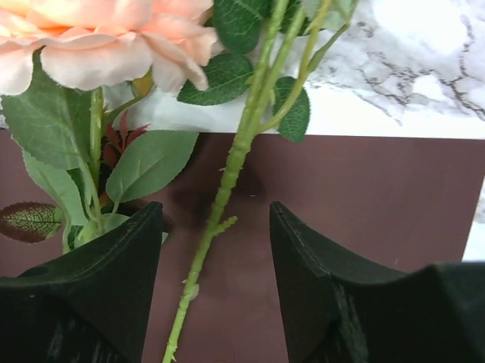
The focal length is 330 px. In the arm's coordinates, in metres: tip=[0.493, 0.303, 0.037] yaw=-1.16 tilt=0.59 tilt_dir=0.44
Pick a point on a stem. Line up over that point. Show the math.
Stem: at (258, 99)
Going straight down, the gripper lands at: (215, 207)
Error right in the image ≈ 0.019 m
Error up in the image ≈ 0.048 m
Image right, in the arm's axes = (cos(yaw), sin(yaw)) = (cos(-1.16), sin(-1.16)) = (0.399, -0.917)
Image up, in the arm's axes = (-sin(yaw), cos(yaw)) = (0.917, 0.399)
Move = error right * image right + error up * image up = 0.019 * (0.399, -0.917) + 0.048 * (0.917, 0.399) = (0.052, 0.002) m
Target = tip + move = (0.493, 0.303) + (0.052, 0.002) = (0.545, 0.305) m
Distance to move = sqrt(0.052^2 + 0.002^2) = 0.052 m
Already lined up (within 0.02 m)? 0.052 >= 0.02, so no
